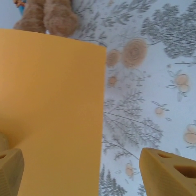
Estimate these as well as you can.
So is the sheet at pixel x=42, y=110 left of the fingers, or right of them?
Left
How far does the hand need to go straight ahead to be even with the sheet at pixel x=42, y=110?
0.037 meters
